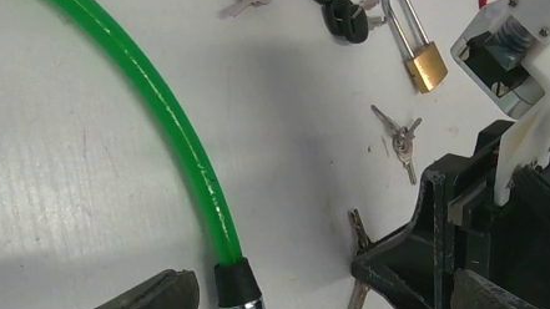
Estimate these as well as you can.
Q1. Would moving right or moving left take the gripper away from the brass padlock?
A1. left

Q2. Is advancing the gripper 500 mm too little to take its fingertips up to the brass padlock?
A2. no

